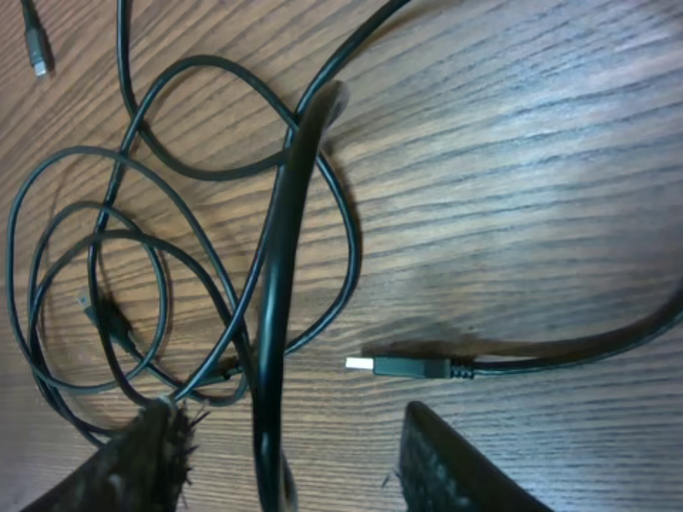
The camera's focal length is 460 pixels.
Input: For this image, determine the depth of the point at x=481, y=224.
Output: approximately 0.172 m
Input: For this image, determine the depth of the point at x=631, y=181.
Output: approximately 0.152 m
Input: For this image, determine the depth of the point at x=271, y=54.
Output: approximately 0.199 m
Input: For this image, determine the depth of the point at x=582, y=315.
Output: approximately 0.162 m
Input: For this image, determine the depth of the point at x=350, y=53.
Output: approximately 0.184 m
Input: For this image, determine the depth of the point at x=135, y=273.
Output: approximately 0.253 m
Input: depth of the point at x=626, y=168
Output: approximately 0.151 m
